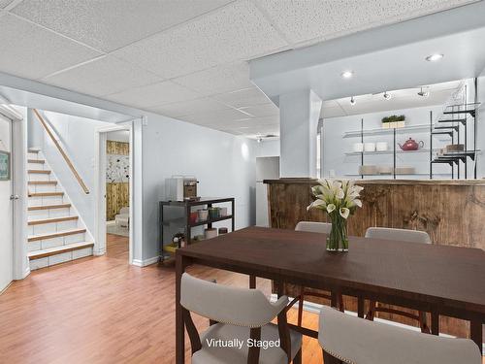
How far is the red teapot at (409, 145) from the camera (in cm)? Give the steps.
Edges: (397, 144), (423, 144)
Real size ≈ 38.7 cm
Size in the image = 423 - 397 = 26 px
Focal length ≈ 280 px
Depth = focal length × real size / size in the image = 280 × 38.7 / 26 = 416.8 cm
